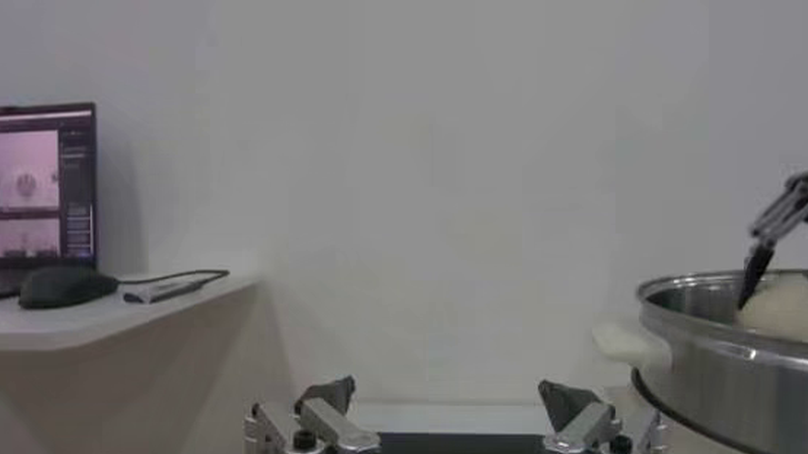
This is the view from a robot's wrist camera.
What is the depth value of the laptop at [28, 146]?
70.3 cm

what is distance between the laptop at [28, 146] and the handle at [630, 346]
85.6 cm

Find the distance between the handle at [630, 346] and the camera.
35.0 cm

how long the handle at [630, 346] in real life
6.2 cm

